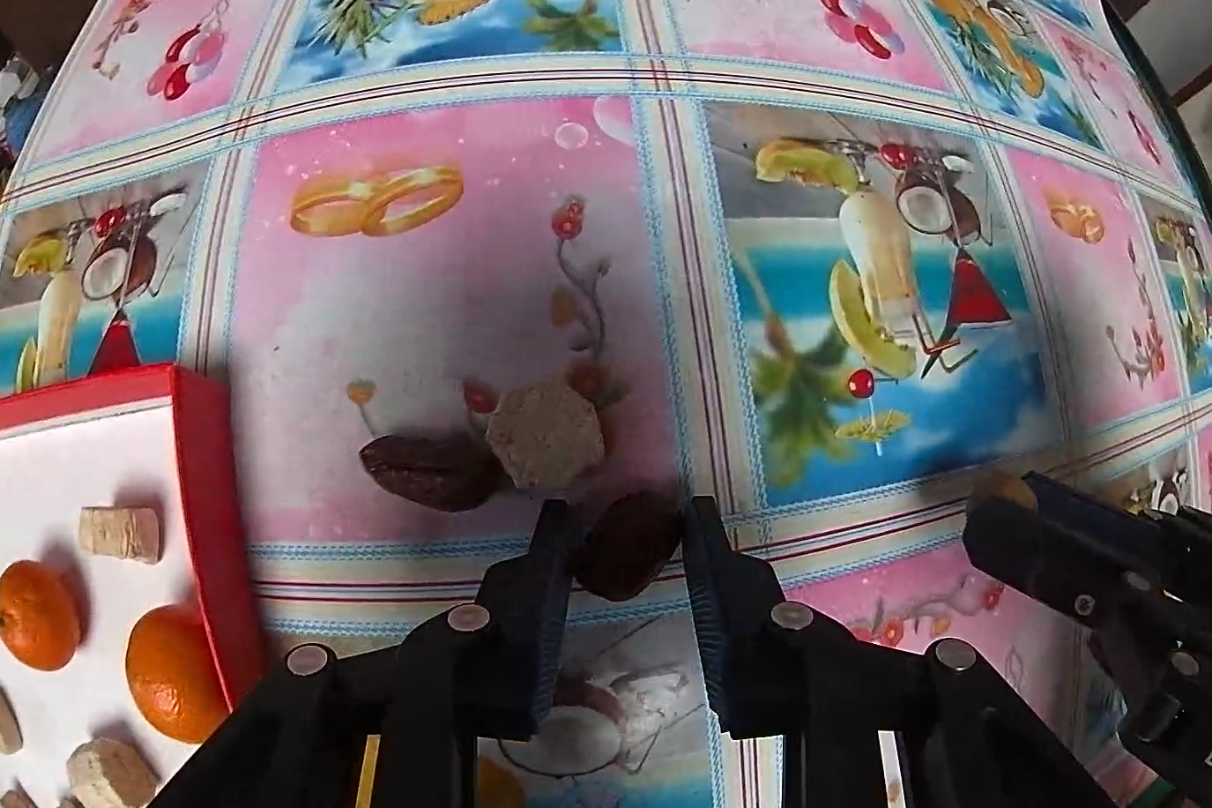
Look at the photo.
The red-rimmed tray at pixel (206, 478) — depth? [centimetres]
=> It's about 10.6 centimetres away.
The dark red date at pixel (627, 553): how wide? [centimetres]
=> Looks like 1.9 centimetres.
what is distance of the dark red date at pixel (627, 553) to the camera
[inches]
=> Approximately 4.7 inches.
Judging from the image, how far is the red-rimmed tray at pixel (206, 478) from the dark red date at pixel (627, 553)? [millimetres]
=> I get 108 millimetres.
